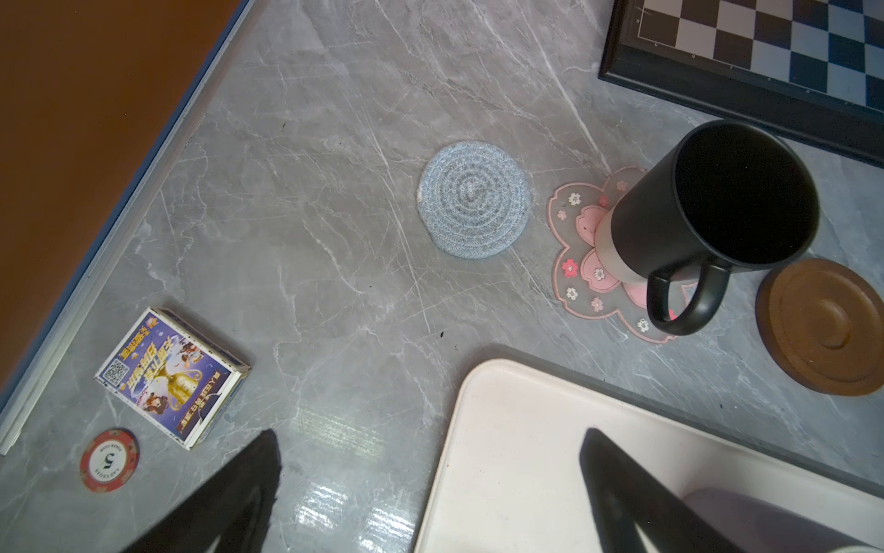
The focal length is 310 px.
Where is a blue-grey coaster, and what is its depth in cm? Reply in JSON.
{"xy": [474, 198], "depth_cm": 28.4}
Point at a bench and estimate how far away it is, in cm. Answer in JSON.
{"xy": [335, 296], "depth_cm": 26.6}
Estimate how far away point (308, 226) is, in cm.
27.9
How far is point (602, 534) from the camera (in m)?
0.084
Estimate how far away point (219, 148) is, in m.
0.294
